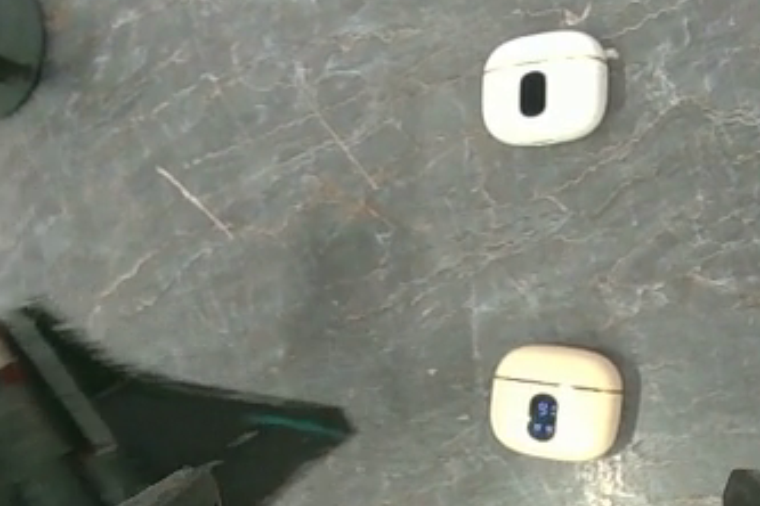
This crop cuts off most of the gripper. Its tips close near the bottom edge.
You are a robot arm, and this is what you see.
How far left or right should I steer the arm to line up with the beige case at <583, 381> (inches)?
Estimate: 1.7 inches to the right.
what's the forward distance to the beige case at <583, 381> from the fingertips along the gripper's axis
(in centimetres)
Estimated 13.9 centimetres.
